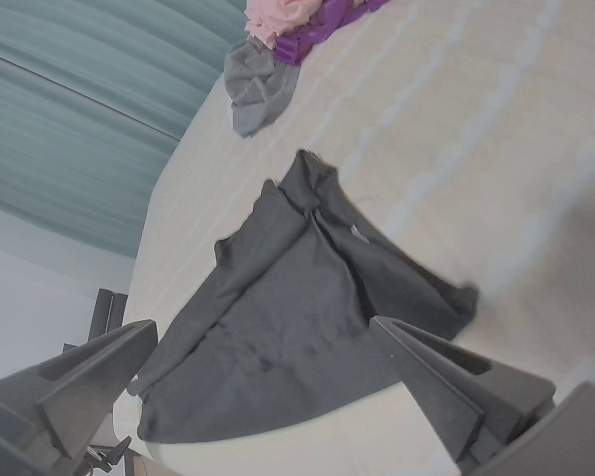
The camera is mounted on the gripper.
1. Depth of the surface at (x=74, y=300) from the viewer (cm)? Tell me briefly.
From the lens, the surface at (x=74, y=300) is about 163.9 cm away.
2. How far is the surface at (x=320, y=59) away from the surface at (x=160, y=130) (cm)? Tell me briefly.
Measured in 3D, the distance from the surface at (x=320, y=59) to the surface at (x=160, y=130) is 155.7 cm.
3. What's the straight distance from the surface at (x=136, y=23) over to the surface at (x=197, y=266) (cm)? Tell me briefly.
A string stretched from the surface at (x=136, y=23) to the surface at (x=197, y=266) would measure 156.2 cm.
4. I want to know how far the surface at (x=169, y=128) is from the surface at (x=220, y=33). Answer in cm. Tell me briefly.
The Euclidean distance from the surface at (x=169, y=128) to the surface at (x=220, y=33) measures 75.6 cm.
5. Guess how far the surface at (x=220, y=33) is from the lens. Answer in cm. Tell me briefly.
The surface at (x=220, y=33) has a depth from the camera of 103.9 cm.
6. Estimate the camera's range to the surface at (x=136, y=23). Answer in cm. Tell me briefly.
In camera coordinates, the surface at (x=136, y=23) has a depth of 80.6 cm.
